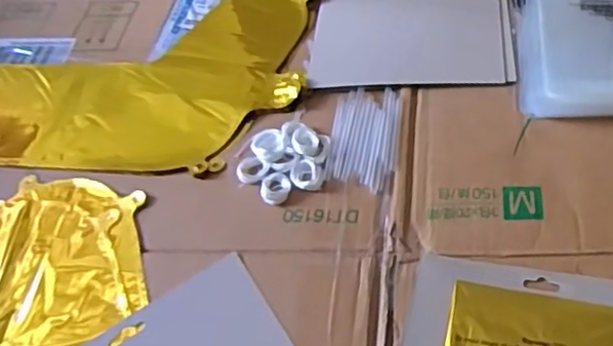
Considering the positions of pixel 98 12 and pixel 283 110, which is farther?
pixel 98 12

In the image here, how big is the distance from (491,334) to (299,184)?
0.21m

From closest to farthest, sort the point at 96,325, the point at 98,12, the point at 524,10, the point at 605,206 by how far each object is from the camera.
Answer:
the point at 605,206 → the point at 96,325 → the point at 524,10 → the point at 98,12

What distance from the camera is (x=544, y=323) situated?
0.46m

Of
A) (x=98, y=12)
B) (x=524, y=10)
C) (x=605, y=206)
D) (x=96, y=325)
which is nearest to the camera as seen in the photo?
(x=605, y=206)

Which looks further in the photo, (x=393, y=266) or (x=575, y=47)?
(x=575, y=47)

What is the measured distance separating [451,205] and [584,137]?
14.1 centimetres

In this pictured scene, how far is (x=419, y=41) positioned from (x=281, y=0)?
0.529ft

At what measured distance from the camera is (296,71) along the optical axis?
0.67 m

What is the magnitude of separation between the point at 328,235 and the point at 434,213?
0.296 feet

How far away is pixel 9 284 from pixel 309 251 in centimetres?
23.6

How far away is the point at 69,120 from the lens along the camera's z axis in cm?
69.2

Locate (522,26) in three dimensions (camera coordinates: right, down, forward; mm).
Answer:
(219, -150, 628)

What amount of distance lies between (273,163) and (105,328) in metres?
0.18

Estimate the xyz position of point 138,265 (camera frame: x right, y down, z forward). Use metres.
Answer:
(-0.129, 0.074, 0.583)

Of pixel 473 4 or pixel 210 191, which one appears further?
pixel 473 4

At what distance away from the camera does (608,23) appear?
59.7 cm

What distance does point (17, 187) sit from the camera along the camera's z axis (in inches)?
25.82

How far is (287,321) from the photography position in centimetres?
52.0

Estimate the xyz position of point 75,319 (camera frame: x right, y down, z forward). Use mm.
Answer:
(-173, 113, 575)

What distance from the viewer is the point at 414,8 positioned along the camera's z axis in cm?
69.4

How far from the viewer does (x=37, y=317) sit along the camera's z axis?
1.895 ft

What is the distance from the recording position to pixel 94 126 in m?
0.69
